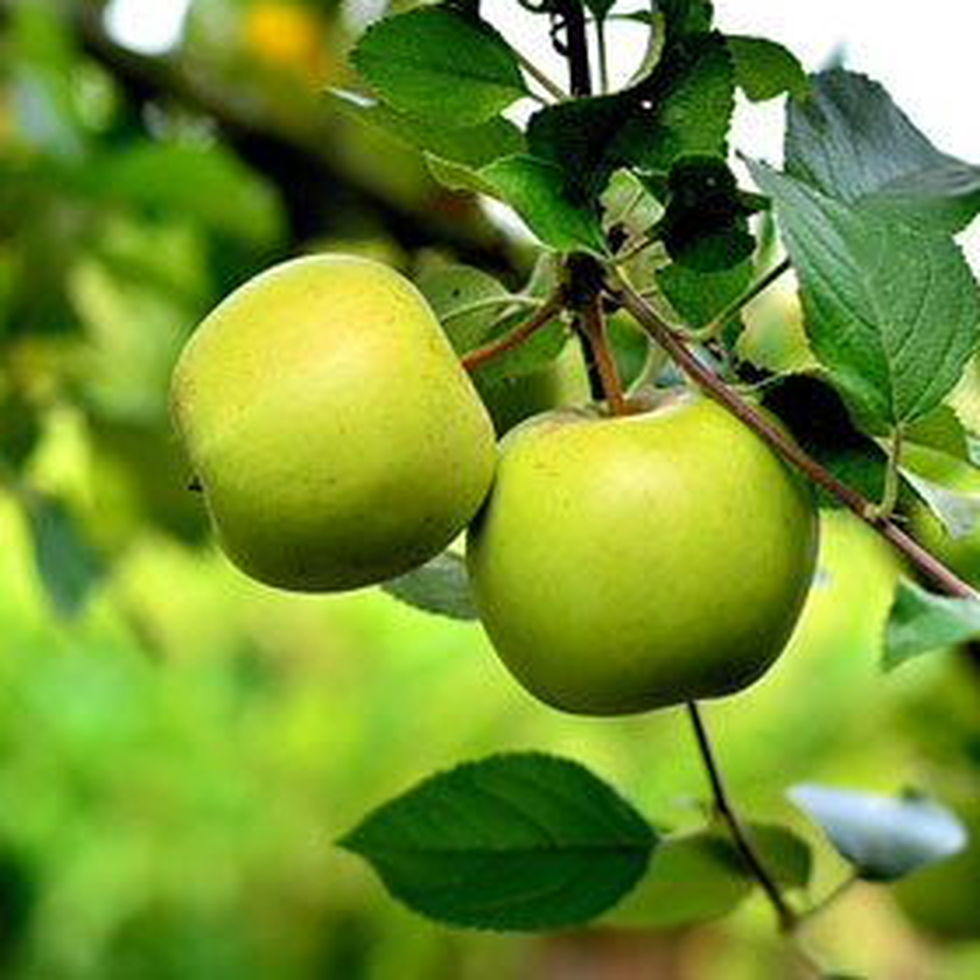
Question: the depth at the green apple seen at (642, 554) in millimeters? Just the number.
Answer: 509

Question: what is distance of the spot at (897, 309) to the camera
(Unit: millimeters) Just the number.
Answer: 511

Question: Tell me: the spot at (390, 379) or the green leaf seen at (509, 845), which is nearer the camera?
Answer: spot at (390, 379)

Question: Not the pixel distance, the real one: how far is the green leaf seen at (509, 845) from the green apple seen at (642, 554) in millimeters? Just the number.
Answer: 130

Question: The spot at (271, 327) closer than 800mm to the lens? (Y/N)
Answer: Y.

